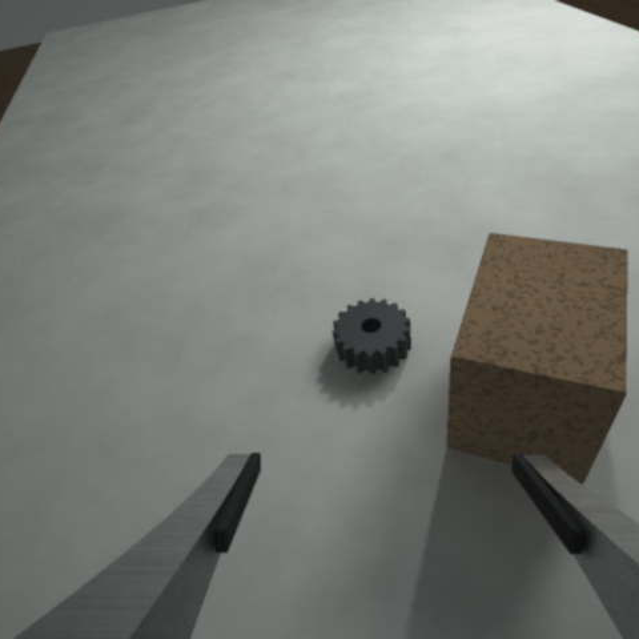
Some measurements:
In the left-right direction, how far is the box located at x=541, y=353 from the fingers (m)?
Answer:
right by 0.066 meters
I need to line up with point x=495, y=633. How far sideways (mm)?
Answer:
right by 47 millimeters
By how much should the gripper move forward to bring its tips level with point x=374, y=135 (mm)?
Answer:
about 401 millimeters
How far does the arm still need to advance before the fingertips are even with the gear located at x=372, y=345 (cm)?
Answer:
about 15.0 centimeters
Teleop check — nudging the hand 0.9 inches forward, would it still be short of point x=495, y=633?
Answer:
yes
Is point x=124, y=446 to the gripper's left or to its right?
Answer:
left
